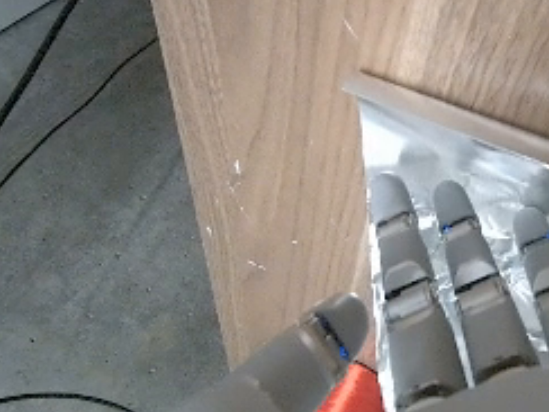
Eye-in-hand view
Of the spot at (x=471, y=19) and the spot at (x=129, y=93), which is a longer way from the camera?
the spot at (x=129, y=93)
From the camera's viewpoint, is the spot at (x=399, y=25) closer in than the spot at (x=250, y=219)?
yes
